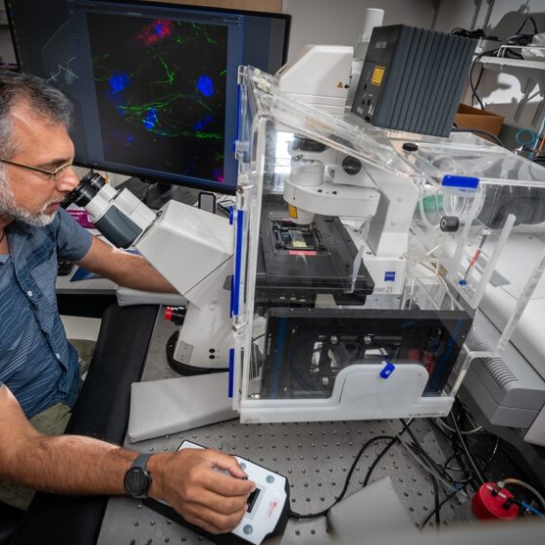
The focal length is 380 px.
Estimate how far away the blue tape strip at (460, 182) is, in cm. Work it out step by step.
Edges: (441, 180), (479, 183)
Real size ≈ 6.0 cm
Apparent size = √((479 − 441)² + (183 − 180)²) = 38 px
Distance = focal length × real size / apparent size = 380 × 6.0 / 38 = 60.0 cm
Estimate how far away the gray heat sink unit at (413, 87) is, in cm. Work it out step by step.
Edges: (427, 29), (400, 131)
Real size ≈ 18.5 cm
Apparent size = √((427 − 400)² + (131 − 29)²) = 106 px
Distance = focal length × real size / apparent size = 380 × 18.5 / 106 = 66.3 cm
